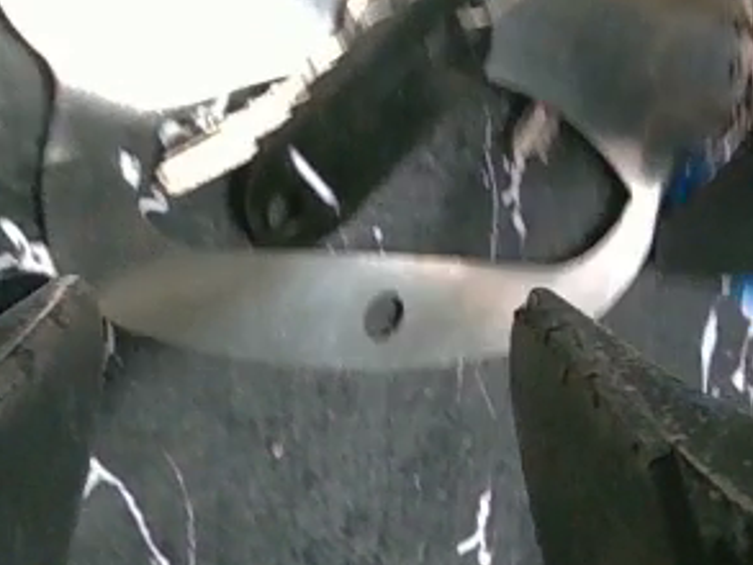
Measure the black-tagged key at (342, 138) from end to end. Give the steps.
True size ≈ 5.2 cm
Edge pixels: (248, 234), (477, 1)
Size in pixels = √((477 − 248)² + (234 − 1)²) = 327 px
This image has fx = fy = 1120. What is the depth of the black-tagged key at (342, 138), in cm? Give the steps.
Depth = focal length × true size ÷ size in pixels = 1120 × 5.2 ÷ 327 = 17.8 cm
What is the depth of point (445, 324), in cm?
19.0
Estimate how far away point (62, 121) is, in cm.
14.4
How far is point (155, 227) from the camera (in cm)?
15.5
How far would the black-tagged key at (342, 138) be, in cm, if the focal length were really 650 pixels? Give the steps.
Depth = focal length × true size ÷ size in pixels = 650 × 5.2 ÷ 327 = 10.3 cm
